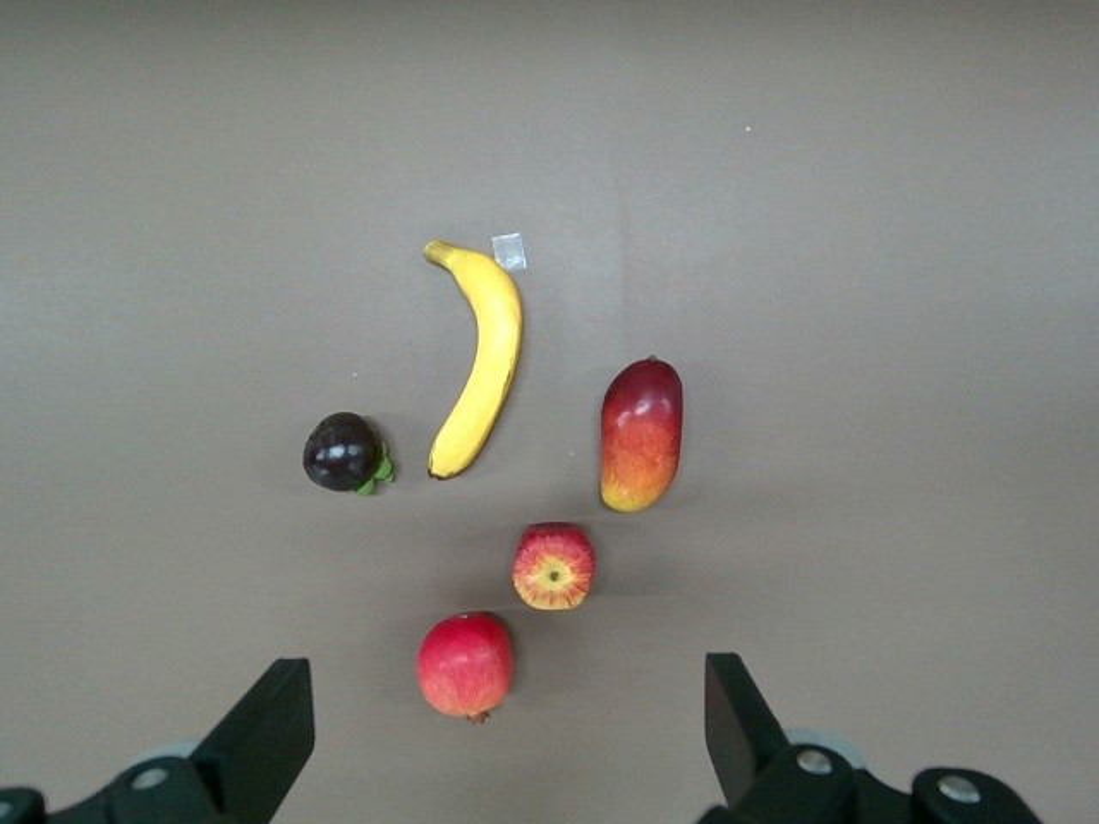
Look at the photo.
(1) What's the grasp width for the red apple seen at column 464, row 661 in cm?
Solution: 7.5
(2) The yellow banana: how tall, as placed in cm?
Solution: 3.8
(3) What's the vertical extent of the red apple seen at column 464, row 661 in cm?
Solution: 6.5
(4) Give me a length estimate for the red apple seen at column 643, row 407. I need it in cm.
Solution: 11.5
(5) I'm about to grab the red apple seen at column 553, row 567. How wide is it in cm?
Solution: 6.1
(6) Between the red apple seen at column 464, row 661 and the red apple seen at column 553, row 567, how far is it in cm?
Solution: 10.3
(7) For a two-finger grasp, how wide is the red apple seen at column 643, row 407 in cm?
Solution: 6.0
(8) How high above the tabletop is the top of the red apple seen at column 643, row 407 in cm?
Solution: 5.8
